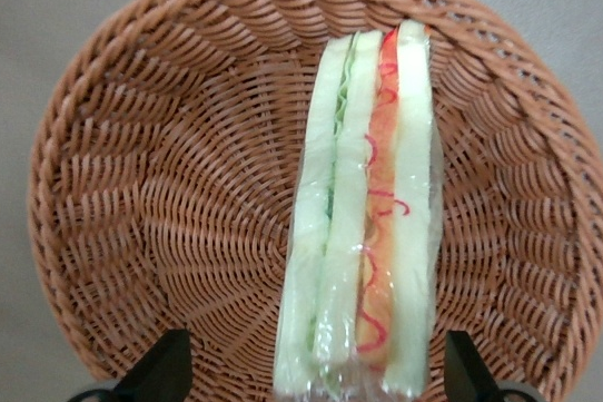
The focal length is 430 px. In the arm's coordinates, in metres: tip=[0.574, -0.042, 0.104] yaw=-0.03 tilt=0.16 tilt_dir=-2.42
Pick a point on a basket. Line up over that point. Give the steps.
Basket: at (128, 170)
Going straight down, the gripper lands at: (321, 336)
Gap right in the picture ~ -0.125 m
Gap up in the picture ~ 0.044 m
Picture right, in the arm's axes = (cos(yaw), sin(yaw)) = (cos(-0.03), sin(-0.03)) = (1.000, -0.030)
Picture up, in the arm's axes = (-sin(yaw), cos(yaw)) = (0.030, 1.000)
Move = gap right * picture right + gap up * picture up = -0.125 * (1.000, -0.030) + 0.044 * (0.030, 1.000) = (-0.124, 0.048) m
Target = tip + move = (0.574, -0.042) + (-0.124, 0.048) = (0.450, 0.006) m
Length of the move = sqrt((-0.124)**2 + 0.048**2) = 0.133 m
Lined up to begin with (within 0.02 m)? 0.133 >= 0.02, so no
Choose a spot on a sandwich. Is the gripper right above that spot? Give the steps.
Sandwich: at (362, 215)
Going straight down, the gripper lands at: (321, 336)
Gap right in the picture ~ 0.016 m
Gap up in the picture ~ 0.048 m
Picture right, in the arm's axes = (cos(yaw), sin(yaw)) = (cos(-0.03), sin(-0.03)) = (1.000, -0.030)
Picture up, in the arm's axes = (-sin(yaw), cos(yaw)) = (0.030, 1.000)
Move = gap right * picture right + gap up * picture up = 0.016 * (1.000, -0.030) + 0.048 * (0.030, 1.000) = (0.017, 0.048) m
Target = tip + move = (0.574, -0.042) + (0.017, 0.048) = (0.591, 0.006) m
Length of the move = sqrt(0.017**2 + 0.048**2) = 0.051 m
Lined up (within 0.02 m)? 0.051 >= 0.02, so no
